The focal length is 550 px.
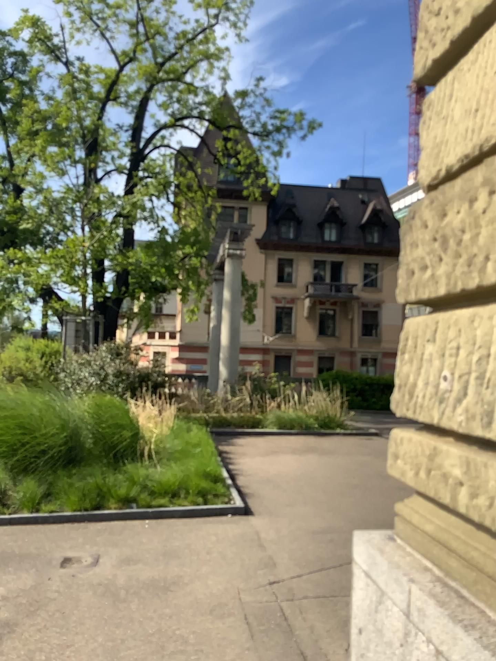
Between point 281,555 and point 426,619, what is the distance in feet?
7.92

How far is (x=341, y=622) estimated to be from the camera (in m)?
3.10

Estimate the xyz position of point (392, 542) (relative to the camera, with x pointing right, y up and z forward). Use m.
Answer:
(0.62, -0.93, 2.33)

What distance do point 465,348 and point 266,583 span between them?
2.43 m

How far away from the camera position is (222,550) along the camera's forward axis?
4.28 m

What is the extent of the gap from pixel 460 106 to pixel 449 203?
0.40 meters

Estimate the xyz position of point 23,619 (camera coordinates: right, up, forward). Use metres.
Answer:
(-1.29, -1.71, 3.16)

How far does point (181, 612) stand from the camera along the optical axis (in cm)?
329

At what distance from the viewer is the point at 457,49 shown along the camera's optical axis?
2.13 meters

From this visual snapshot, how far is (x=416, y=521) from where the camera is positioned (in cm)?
221

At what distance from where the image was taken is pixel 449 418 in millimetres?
1999

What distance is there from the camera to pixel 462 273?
6.61 ft

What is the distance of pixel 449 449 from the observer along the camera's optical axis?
198 centimetres

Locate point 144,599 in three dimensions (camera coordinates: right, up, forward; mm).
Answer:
(-644, -1737, 3449)

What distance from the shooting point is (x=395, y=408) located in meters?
2.39
